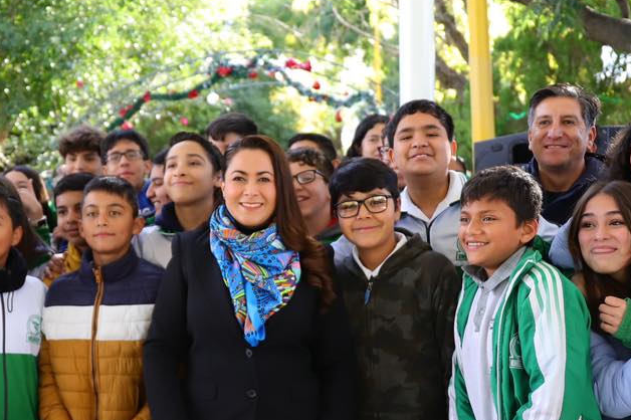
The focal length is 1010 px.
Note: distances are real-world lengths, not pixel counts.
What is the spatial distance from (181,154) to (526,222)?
1.31m

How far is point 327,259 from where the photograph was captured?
3145 mm

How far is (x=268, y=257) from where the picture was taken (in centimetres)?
305

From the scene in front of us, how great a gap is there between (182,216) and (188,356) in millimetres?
788

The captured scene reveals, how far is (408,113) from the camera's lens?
3.74 m

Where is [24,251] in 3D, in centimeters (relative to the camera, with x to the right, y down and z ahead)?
(-112, 16, 380)

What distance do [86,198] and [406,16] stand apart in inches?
134

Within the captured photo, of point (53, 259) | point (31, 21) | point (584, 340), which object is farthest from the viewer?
point (31, 21)

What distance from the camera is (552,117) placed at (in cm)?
381

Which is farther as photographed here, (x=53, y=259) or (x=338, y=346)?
(x=53, y=259)

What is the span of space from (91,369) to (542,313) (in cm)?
141

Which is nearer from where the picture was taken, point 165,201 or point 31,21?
point 165,201

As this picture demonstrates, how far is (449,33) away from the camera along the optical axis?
15.5 m

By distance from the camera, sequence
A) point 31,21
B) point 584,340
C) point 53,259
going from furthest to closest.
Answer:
point 31,21 → point 53,259 → point 584,340

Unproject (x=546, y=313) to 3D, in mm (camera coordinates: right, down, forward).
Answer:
(631, 285, 2818)

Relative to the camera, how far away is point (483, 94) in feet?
24.3

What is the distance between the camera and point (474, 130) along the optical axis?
7.28 metres

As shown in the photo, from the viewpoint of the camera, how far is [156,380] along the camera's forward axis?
9.97 ft

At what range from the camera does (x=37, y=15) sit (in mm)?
12732

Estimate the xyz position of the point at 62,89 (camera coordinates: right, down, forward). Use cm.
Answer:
(-327, -156, 1285)

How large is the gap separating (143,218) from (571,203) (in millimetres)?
1676

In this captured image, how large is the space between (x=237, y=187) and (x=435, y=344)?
785 mm

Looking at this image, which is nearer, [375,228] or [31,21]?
[375,228]
